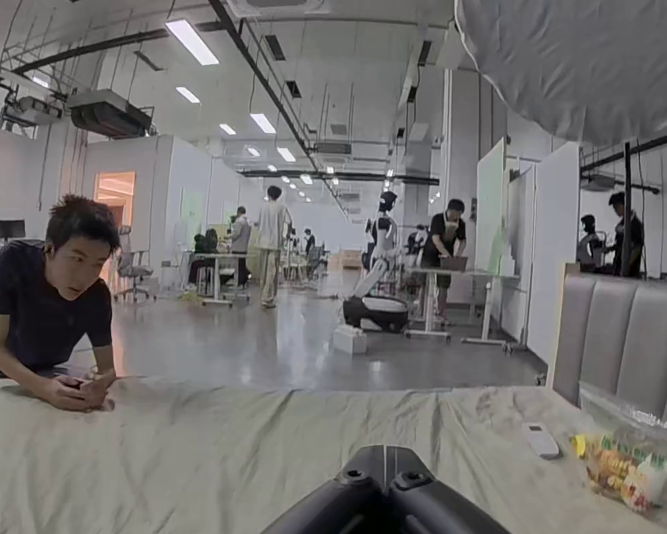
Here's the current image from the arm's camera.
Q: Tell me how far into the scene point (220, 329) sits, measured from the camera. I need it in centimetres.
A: Approximately 405.4 cm.
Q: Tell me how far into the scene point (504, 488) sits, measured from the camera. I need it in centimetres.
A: Approximately 52.4 cm.
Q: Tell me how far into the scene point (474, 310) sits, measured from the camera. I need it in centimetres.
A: Approximately 502.4 cm.
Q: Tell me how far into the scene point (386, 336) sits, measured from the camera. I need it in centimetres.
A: Approximately 391.0 cm.
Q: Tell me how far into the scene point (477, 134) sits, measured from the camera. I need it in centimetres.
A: Approximately 569.7 cm.
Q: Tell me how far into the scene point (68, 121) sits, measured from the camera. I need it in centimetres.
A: Approximately 618.1 cm.
